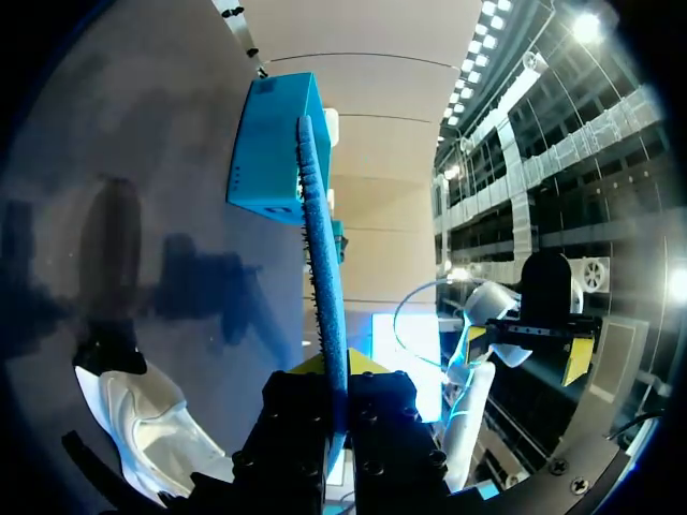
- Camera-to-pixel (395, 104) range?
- Close to 1.81 m.
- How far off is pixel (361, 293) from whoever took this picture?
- I'd estimate 2.42 m.
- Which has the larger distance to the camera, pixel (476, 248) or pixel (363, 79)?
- Pixel (476, 248), it's more distant.
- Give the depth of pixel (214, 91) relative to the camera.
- About 0.26 m.
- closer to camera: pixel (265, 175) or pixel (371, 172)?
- Pixel (265, 175) is closest.
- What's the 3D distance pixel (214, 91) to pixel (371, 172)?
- I get 2.60 m.
